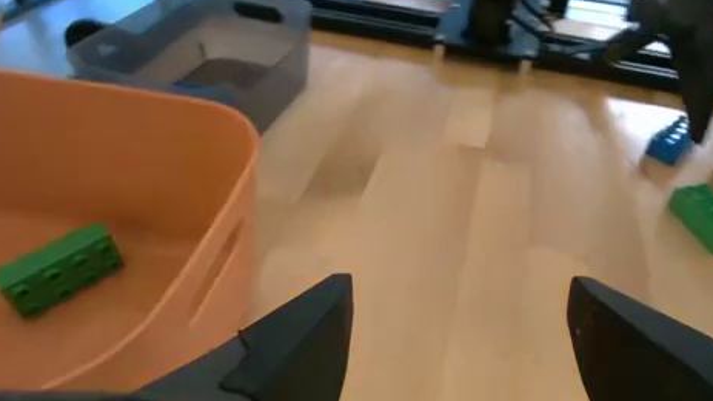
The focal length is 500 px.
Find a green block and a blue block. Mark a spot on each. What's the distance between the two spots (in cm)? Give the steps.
Green block: at (63, 269), depth ≈ 31.0 cm
Blue block: at (669, 145), depth ≈ 49.6 cm
Difference across the image ≈ 48.6 cm
Depth difference = 49.6 - 31.0 = 18.6 cm
Distance = √(difference across the image² + depth difference²) = √(48.6² + 18.6²) = 52.0 cm
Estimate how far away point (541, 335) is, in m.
0.343
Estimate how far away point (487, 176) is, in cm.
46.1
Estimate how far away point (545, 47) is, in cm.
61.8
